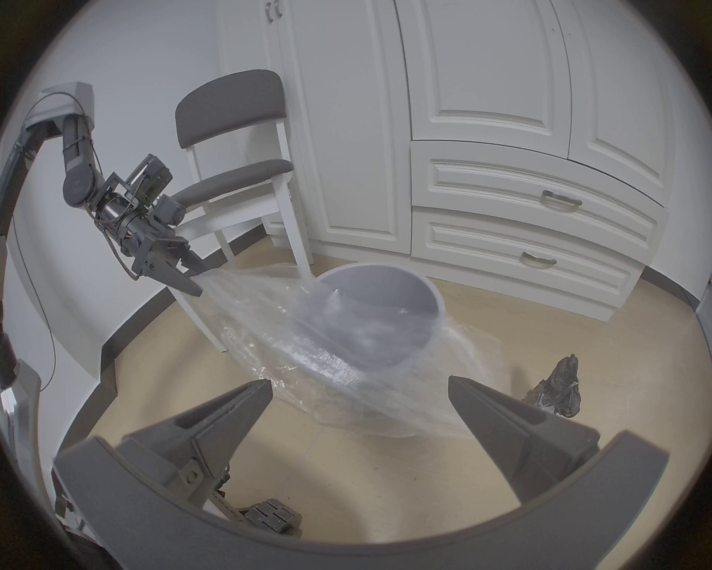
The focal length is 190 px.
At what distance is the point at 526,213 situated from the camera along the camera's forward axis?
367mm

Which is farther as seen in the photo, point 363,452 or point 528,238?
point 528,238

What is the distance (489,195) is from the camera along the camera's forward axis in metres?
0.40

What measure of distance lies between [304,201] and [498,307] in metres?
0.80

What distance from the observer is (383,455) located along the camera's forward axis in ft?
0.95

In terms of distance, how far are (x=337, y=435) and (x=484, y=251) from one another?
61.0cm

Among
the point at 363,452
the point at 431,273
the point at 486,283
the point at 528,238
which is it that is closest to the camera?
the point at 363,452

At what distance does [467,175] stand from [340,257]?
0.58 metres

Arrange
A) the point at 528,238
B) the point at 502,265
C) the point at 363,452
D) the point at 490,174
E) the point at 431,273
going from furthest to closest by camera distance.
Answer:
the point at 431,273, the point at 502,265, the point at 528,238, the point at 490,174, the point at 363,452

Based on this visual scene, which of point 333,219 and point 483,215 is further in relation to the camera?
point 333,219

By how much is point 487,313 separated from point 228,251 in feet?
3.18

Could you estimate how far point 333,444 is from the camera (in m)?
0.32

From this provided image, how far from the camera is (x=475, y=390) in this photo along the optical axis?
0.07 meters

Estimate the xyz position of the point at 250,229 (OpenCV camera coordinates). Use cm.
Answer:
(-67.7, -36.3, 111.7)

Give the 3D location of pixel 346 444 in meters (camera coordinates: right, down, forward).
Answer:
(-0.018, 0.313, 0.315)

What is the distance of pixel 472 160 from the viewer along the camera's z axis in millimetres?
368

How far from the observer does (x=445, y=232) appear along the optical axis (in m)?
0.54

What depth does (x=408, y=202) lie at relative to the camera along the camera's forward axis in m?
0.54

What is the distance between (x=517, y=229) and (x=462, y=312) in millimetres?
286

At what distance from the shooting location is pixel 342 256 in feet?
2.75

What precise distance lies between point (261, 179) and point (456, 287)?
63.5cm

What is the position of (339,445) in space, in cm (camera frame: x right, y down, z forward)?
(-3.2, 31.5, 31.4)
